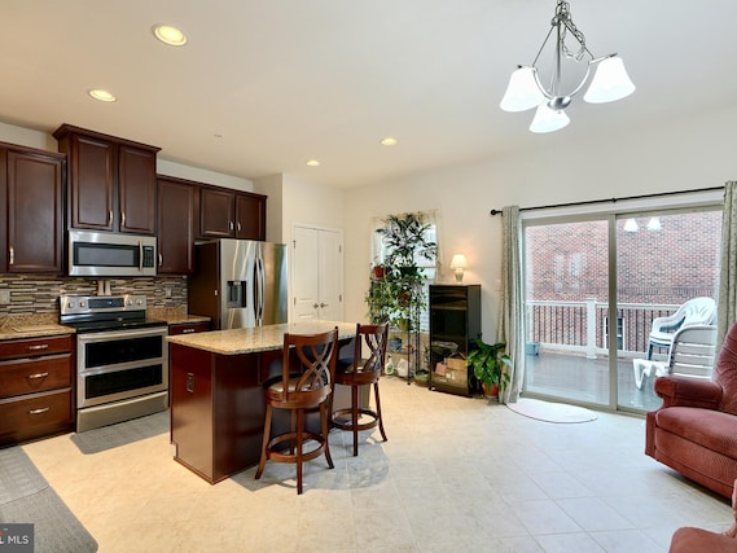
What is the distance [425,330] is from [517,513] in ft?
9.62

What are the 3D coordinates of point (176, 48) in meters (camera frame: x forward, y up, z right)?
(2.26, 1.39, -1.17)

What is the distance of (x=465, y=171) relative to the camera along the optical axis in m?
4.68

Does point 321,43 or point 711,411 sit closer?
point 321,43

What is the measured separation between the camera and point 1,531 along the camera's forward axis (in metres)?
1.89

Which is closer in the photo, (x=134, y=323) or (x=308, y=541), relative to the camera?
(x=308, y=541)

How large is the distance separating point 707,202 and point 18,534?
5423 millimetres

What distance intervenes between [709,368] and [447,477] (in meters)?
2.63

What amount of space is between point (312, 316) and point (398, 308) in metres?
1.25

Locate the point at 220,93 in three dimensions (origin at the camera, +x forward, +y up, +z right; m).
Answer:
(2.82, 1.39, -1.13)

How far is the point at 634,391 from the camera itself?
3854 millimetres

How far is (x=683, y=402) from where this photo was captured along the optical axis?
107 inches

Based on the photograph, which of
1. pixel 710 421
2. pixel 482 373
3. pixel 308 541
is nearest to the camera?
pixel 308 541

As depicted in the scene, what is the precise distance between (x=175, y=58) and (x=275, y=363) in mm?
2148

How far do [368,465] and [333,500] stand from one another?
0.48 metres

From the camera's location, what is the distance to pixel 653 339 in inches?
146

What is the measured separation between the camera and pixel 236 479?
2.47 metres

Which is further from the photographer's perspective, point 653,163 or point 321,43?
point 653,163

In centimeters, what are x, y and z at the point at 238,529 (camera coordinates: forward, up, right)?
(199, -135, -70)

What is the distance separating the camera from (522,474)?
2.62 m

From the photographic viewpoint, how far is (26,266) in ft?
10.3

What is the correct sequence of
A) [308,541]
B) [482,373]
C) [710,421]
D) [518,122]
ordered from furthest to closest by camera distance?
[482,373]
[518,122]
[710,421]
[308,541]

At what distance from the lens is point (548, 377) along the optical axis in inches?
172
